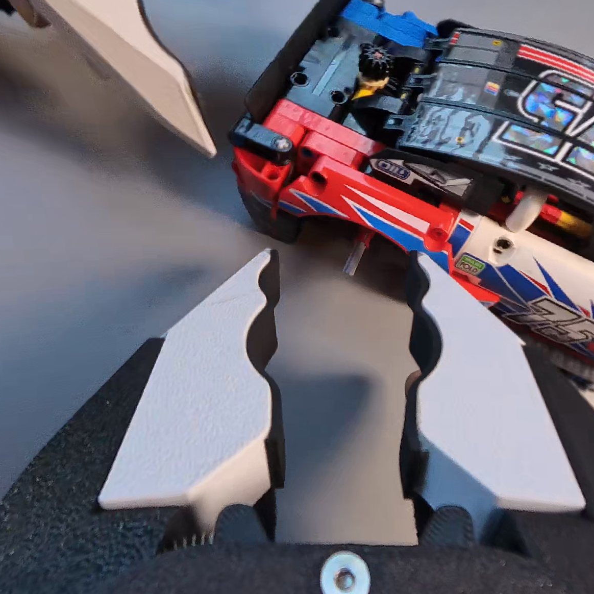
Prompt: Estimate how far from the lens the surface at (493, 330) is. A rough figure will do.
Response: About 9 centimetres.

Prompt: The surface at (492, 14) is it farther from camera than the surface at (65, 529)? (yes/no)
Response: Yes.

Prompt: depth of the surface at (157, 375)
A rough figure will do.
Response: About 9 centimetres.

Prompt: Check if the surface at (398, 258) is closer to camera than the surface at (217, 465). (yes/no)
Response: No.

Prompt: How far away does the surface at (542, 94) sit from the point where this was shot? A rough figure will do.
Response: About 13 centimetres.

